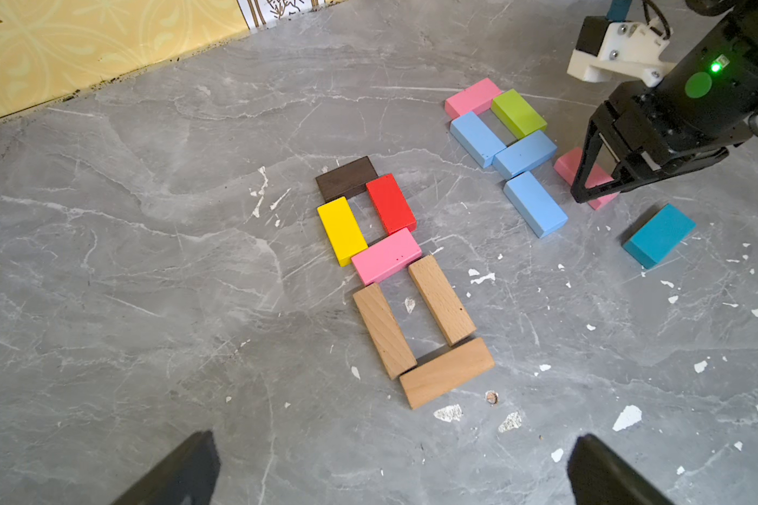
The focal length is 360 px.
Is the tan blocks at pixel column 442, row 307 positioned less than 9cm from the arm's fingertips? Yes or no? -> No.
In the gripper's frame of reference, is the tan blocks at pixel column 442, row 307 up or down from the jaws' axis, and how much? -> 9.5cm down.
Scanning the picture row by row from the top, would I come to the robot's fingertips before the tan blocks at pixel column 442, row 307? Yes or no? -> No.
